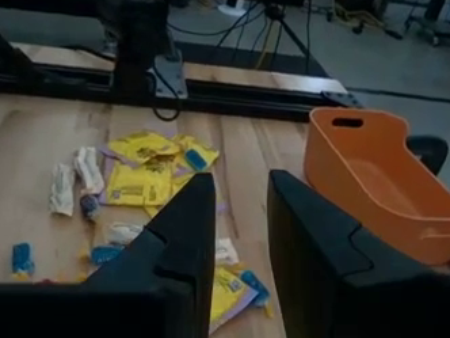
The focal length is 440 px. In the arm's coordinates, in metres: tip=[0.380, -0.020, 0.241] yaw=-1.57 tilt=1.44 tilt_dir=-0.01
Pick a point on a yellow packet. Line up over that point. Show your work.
Yellow packet: at (140, 145)
Spot straight below the gripper: below the picture
Gap right in the picture ≈ -0.041 m
Gap up in the picture ≈ 0.372 m
Picture right, in the arm's axes = (cos(yaw), sin(yaw)) = (cos(-1.57), sin(-1.57)) = (0.001, -1.000)
Picture up, in the arm's axes = (-sin(yaw), cos(yaw)) = (1.000, 0.001)
Move = gap right × picture right + gap up × picture up = -0.041 × (0.001, -1.000) + 0.372 × (1.000, 0.001) = (0.372, 0.041) m
New position = tip + move = (0.380, -0.020) + (0.372, 0.041) = (0.752, 0.021) m
Length of the move = √(0.372² + 0.041²) = 0.374 m
Lined up before the move (within 0.02 m)? 0.374 ≥ 0.02, so no
